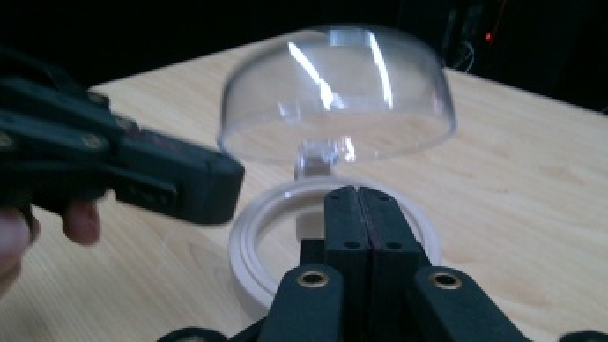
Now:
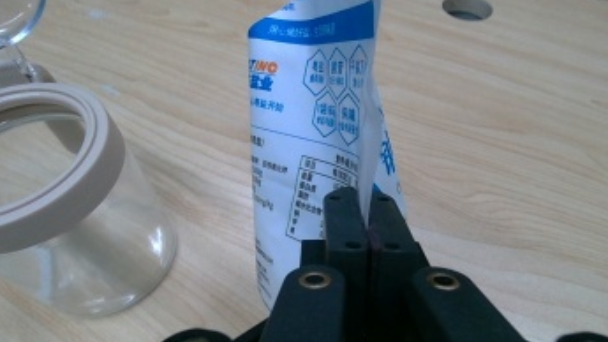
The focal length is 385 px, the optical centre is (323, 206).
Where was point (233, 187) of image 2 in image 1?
hidden
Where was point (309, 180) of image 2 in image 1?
out of view
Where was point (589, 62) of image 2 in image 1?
out of view
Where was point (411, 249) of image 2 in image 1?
on the gripper
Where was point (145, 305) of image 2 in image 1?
out of view
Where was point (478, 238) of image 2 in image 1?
out of view
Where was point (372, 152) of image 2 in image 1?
out of view
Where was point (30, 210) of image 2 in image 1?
hidden
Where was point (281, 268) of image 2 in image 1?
out of view
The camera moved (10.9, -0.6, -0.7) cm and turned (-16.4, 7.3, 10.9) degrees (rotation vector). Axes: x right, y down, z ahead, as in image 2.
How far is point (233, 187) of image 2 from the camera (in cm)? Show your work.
Match in image 1: hidden, so can't triangulate
Depth by eye ≈ 25.3 cm
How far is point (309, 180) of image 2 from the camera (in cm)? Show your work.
Match in image 1: out of view, so can't triangulate
Depth by eye ≈ 13.4 cm
